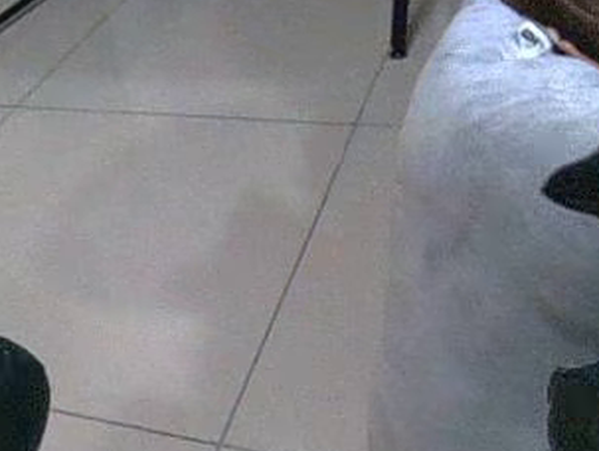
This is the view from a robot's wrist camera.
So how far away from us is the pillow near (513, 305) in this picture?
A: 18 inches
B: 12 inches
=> A
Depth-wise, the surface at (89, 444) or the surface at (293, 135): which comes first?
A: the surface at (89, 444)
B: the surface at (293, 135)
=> A
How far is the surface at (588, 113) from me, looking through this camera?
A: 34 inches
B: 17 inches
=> B
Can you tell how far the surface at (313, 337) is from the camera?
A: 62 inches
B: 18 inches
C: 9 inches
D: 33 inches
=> D
